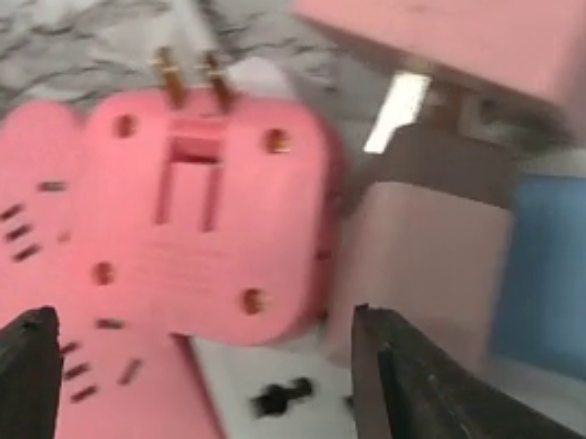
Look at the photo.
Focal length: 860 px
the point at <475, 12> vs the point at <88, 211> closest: The point at <475, 12>.
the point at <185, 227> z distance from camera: 20 centimetres.
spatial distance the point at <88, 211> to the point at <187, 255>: 3 centimetres.
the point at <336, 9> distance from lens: 17 centimetres.
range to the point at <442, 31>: 17 centimetres.
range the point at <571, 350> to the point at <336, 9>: 8 centimetres.
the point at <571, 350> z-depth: 18 centimetres.
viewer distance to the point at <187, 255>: 20 centimetres.
